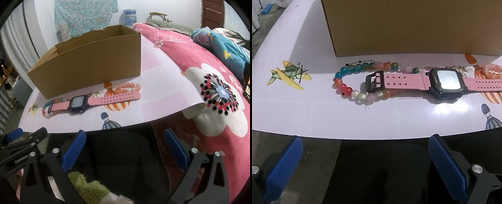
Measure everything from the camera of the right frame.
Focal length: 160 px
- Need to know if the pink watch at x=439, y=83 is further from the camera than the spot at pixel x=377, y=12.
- yep
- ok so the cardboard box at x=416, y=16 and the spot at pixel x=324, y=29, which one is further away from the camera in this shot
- Between the cardboard box at x=416, y=16 and the spot at pixel x=324, y=29, the greater distance from the camera belongs to the spot at pixel x=324, y=29.
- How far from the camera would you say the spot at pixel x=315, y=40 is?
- The range from the camera to the spot at pixel x=315, y=40 is 22.5 cm.
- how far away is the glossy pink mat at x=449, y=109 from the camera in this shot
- The glossy pink mat at x=449, y=109 has a depth from the camera of 17.3 cm.
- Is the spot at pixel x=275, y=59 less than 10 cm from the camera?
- nope
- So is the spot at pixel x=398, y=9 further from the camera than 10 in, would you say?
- nope
